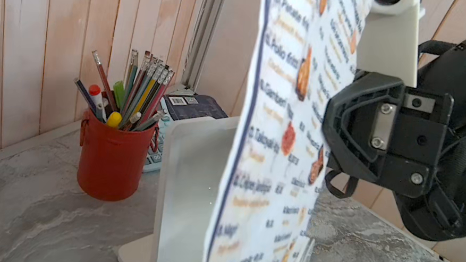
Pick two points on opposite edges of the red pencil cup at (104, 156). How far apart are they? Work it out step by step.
True span ~ 8.3 cm
Endpoints: (81, 151), (143, 165)
Span in the image = sqrt((143 - 81)**2 + (165 - 151)**2) = 64 px
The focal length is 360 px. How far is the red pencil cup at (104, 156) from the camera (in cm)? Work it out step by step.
Distance from the camera = focal length * true span / span in the image = 360 * 8.3 / 64 = 46.7 cm
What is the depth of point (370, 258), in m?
0.584
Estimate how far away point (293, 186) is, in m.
0.136
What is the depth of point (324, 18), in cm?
13.3
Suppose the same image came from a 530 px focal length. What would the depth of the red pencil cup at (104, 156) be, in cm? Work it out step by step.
Distance from the camera = focal length * true span / span in the image = 530 * 8.3 / 64 = 68.7 cm
